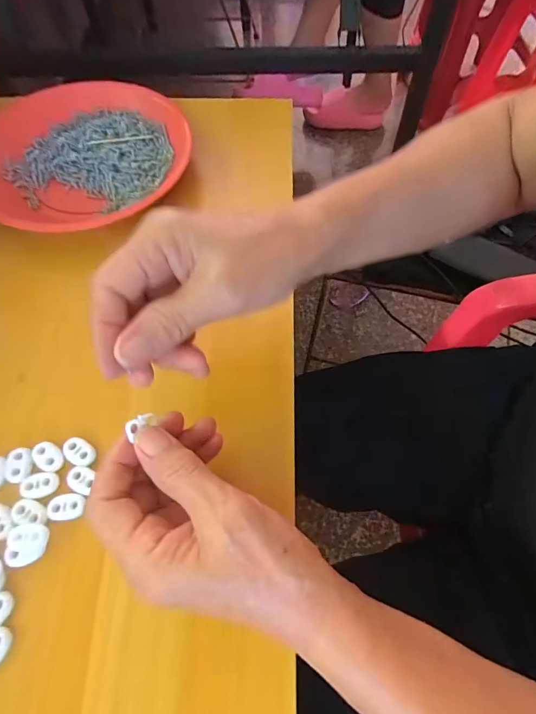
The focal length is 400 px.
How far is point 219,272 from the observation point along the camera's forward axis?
0.662 feet

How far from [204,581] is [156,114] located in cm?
42.2

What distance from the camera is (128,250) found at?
20.1 centimetres

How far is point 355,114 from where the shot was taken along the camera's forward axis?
1.203 m

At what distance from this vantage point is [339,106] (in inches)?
46.39

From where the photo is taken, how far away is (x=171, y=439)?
209mm

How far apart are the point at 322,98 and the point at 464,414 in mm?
1099

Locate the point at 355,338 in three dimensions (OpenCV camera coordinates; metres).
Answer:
(0.206, -0.038, 0.908)

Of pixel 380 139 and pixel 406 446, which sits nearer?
pixel 406 446

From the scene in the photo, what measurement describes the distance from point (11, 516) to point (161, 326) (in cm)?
15.9

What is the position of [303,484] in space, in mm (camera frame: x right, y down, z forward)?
(41, 141, 425)

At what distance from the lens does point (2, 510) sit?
250mm

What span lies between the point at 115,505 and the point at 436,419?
0.312m

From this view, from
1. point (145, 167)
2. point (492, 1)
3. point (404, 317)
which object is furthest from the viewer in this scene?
point (492, 1)

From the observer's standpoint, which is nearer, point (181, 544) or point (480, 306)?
point (181, 544)

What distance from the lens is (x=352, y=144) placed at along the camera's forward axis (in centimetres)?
119.4

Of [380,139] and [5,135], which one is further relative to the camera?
[380,139]

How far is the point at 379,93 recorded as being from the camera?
1.165 metres

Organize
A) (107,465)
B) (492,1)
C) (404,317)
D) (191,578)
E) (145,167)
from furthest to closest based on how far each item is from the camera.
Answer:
(492,1) → (404,317) → (145,167) → (107,465) → (191,578)

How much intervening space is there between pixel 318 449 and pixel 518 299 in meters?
0.249

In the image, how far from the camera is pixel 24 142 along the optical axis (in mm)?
411

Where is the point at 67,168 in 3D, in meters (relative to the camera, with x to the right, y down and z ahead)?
(-0.183, -0.173, 0.386)

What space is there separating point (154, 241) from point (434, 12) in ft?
4.096
